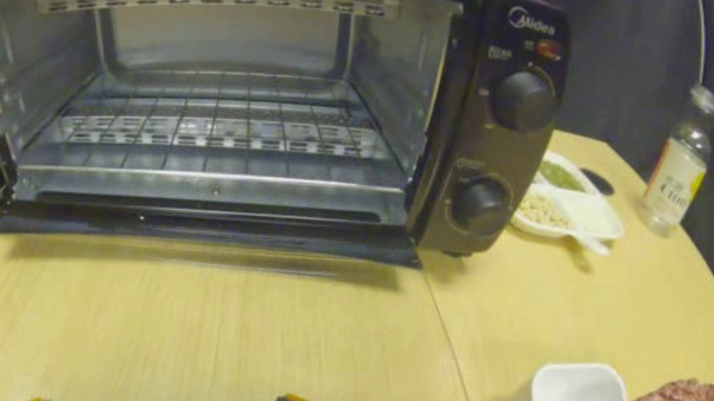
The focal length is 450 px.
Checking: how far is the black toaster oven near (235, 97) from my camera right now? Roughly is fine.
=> Somewhere near 15 inches.
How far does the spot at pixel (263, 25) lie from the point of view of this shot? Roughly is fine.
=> It's about 16 inches away.
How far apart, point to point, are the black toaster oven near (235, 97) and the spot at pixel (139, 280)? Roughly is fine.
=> 9 inches
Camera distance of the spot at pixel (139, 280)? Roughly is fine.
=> It's roughly 9 inches from the lens.
